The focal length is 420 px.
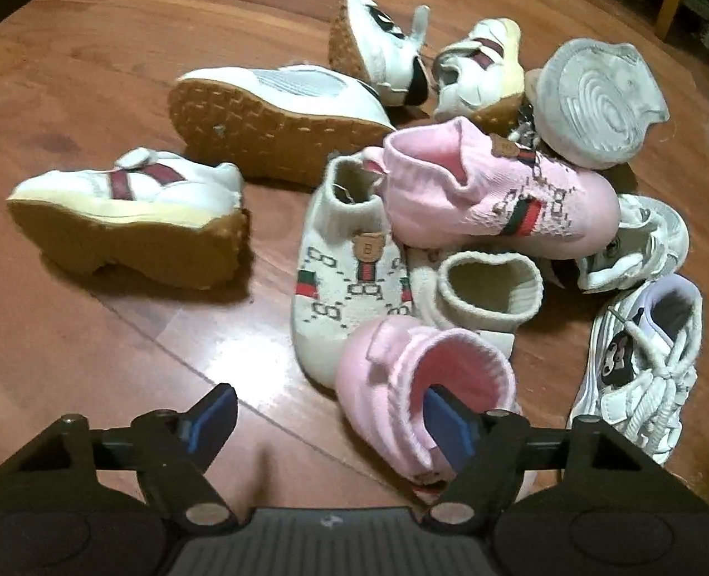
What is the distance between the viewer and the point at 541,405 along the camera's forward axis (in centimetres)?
24.1

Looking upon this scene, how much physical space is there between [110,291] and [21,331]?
0.250ft

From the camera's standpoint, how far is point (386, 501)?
0.21 m

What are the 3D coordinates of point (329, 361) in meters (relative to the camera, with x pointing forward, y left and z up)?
(0.214, 0.013, -0.038)

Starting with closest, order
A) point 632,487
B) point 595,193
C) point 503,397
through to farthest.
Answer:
point 632,487, point 503,397, point 595,193

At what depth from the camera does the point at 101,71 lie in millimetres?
336

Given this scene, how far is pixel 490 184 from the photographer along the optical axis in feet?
0.63

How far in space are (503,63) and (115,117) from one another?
0.34 metres

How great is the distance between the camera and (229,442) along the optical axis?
21.1 centimetres

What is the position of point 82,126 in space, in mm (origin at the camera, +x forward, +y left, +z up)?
(300, 245, 149)

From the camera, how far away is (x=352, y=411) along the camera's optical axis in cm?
17.7

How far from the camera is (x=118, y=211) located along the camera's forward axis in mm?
191

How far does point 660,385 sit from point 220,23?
20.15 inches

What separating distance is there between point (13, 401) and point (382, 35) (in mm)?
383

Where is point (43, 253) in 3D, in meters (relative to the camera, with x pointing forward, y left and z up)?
(0.244, 0.228, 0.026)

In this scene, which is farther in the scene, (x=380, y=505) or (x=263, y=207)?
(x=263, y=207)

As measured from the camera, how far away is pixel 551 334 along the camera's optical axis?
0.865 feet

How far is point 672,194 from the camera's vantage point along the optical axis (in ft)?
1.18

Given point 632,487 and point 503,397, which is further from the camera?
point 503,397

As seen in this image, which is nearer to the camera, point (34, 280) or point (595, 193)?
point (595, 193)

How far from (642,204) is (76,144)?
0.45 meters

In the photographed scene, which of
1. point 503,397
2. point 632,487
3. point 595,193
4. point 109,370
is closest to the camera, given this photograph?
point 632,487

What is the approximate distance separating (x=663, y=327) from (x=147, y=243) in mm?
309
